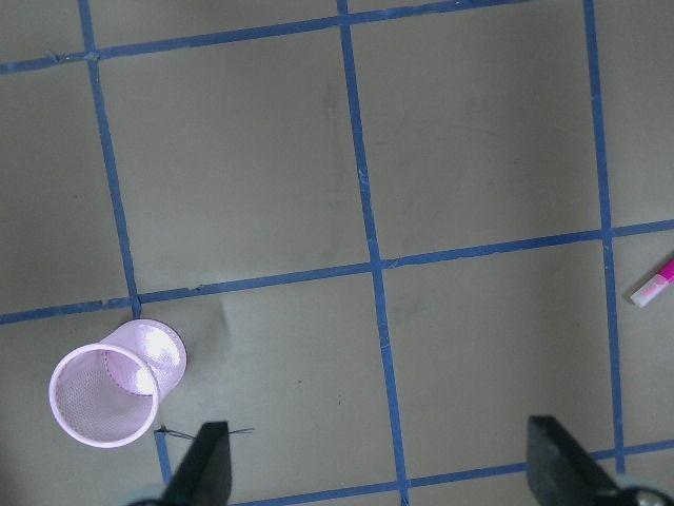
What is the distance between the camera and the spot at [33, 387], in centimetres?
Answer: Approx. 50.4 cm.
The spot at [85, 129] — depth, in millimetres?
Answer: Approx. 475 mm.
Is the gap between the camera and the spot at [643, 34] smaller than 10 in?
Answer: No.
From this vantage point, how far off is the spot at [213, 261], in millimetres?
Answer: Approx. 494 mm.
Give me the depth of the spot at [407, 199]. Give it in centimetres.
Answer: Approx. 49.2 cm.
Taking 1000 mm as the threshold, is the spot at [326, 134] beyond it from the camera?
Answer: No.
